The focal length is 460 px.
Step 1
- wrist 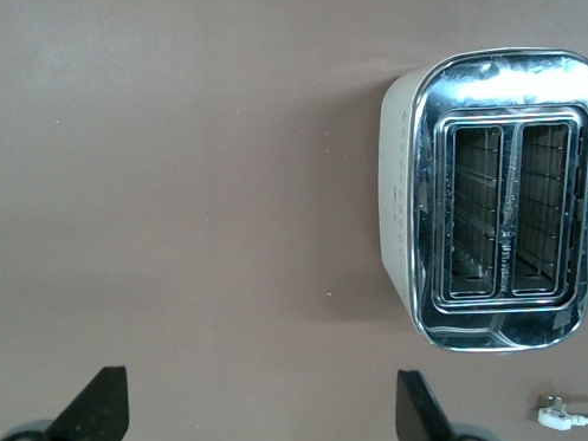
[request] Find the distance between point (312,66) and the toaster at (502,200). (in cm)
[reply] 26 cm.
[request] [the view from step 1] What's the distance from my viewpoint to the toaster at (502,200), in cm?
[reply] 36 cm.
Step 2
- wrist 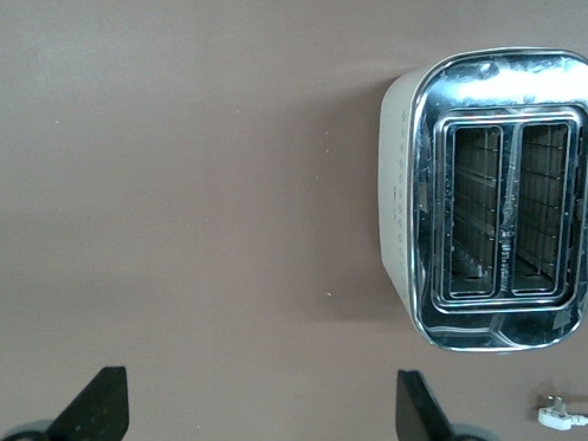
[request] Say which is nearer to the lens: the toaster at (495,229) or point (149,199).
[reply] The toaster at (495,229).
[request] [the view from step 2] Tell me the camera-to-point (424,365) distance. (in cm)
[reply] 59 cm.
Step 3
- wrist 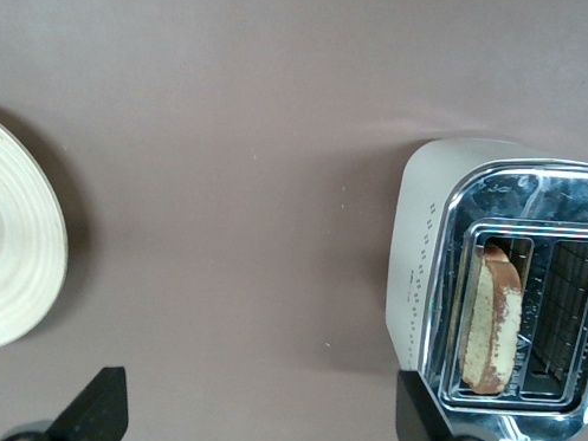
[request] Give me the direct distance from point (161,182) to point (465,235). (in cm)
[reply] 33 cm.
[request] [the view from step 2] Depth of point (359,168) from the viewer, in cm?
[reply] 54 cm.
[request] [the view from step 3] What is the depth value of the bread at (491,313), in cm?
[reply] 34 cm.
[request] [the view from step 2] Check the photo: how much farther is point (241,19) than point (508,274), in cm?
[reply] 12 cm.
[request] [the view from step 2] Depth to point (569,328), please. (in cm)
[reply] 39 cm.
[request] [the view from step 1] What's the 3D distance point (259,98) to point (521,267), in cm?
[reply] 32 cm.
